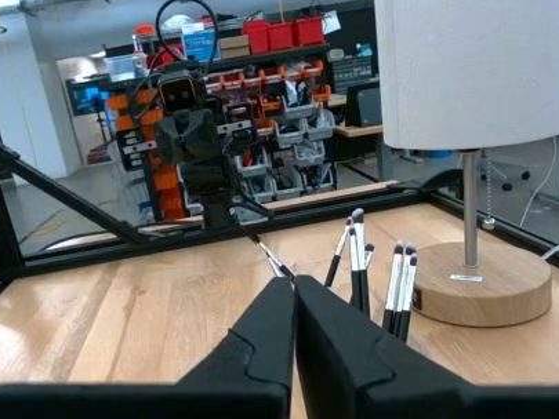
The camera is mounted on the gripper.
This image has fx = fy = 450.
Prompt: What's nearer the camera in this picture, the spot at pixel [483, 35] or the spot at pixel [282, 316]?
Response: the spot at pixel [282, 316]

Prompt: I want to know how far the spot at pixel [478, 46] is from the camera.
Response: roughly 35.1 cm

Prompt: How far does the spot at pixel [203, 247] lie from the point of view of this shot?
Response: roughly 72.3 cm

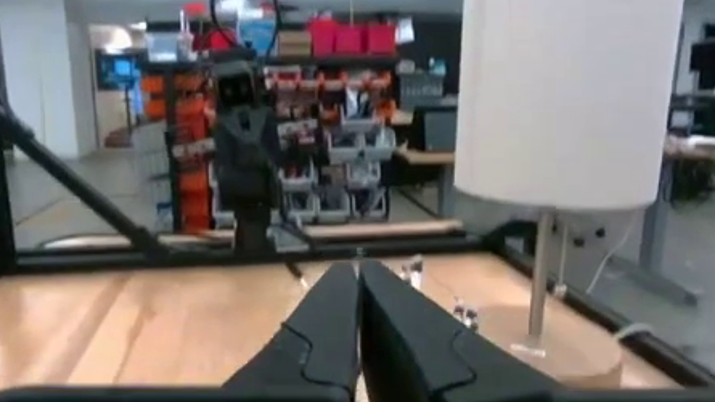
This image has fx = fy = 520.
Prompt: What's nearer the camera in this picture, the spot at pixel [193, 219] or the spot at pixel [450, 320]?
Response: the spot at pixel [450, 320]

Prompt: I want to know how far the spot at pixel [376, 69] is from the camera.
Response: roughly 223.1 cm

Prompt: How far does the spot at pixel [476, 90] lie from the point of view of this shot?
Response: roughly 40.8 cm

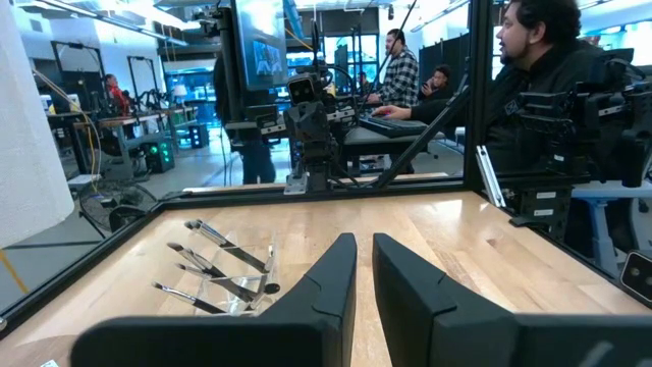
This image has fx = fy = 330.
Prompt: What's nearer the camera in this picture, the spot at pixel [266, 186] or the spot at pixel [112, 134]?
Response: the spot at pixel [266, 186]

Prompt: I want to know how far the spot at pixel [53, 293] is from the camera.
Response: roughly 45.0 cm

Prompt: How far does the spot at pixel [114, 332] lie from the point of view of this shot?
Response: roughly 3.6 cm

